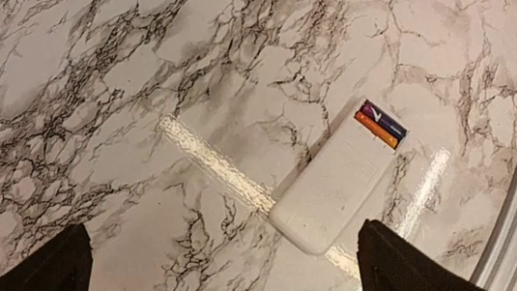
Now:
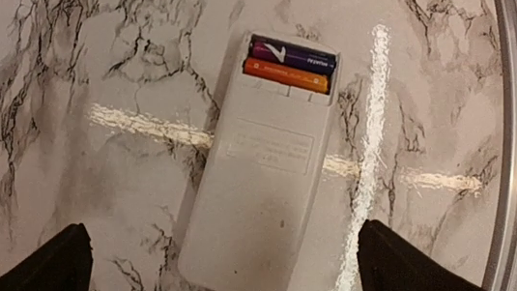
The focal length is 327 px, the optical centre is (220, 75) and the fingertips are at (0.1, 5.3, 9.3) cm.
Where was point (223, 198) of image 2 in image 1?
[315, 180]
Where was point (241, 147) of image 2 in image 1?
[337, 156]
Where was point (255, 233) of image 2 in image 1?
[326, 207]
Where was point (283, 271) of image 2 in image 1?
[331, 236]
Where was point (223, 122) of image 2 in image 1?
[332, 140]
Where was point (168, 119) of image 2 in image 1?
[298, 126]
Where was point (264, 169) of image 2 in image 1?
[345, 173]
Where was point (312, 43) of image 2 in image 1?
[396, 119]
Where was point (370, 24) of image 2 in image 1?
[433, 123]
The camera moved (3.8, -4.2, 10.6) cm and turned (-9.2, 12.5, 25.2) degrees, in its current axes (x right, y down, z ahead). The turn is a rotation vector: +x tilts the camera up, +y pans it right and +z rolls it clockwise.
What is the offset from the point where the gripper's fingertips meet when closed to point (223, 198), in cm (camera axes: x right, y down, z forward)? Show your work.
Same point in image 1: (315, 180)
Lens distortion: small
With the camera's turn undone = (315, 180) rotated by (9.2, -12.5, -25.2) degrees = (263, 91)
Disparity in y = 91 - 198 = -107 px
Pixels from centre = 91 - 75 = 16 px
Depth = (focal length · move down - pixels from centre · move ahead) / disparity = (327 · (-4.2) - 16 · 10.6) / (-107) = (-1373.4 - 169.6) / (-107) = -1543 / (-107) = 14.4 cm
Right of the camera ≈ 0.1 cm
Down from the camera ≈ 5.7 cm
From the fingertips = (right, down, depth) - fingertips = (0.1, 5.7, 14.4) - (0.1, 5.3, 9.3) = (0.0, 0.4, 5.1) cm
Would the fingertips close on that exact spot? no
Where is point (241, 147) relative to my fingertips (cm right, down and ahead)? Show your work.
Same point in image 1: (337, 156)
Lens distortion: small
With the camera's turn undone = (337, 156) rotated by (9.2, -12.5, -25.2) degrees = (272, 62)
Disparity in y = 62 - 147 = -85 px
Pixels from centre = 62 - 75 = -13 px
Depth = (focal length · move down - pixels from centre · move ahead) / disparity = (327 · (-4.2) - (-13) · 10.6) / (-85) = (-1373.4 - (-137.8)) / (-85) = -1235.6 / (-85) = 14.5 cm
Right of the camera = (x - centre x) · depth / focal length = (241 - 220) · 14.5 / 327 = 0.9 cm
Down from the camera = (y - centre y) · depth / focal length = (147 - 75) · 14.5 / 327 = 3.2 cm
From the fingertips = (right, down, depth) - fingertips = (0.9, 3.2, 14.5) - (0.1, 5.3, 9.3) = (0.8, -2.1, 5.2) cm
Would the fingertips close on that exact spot? no
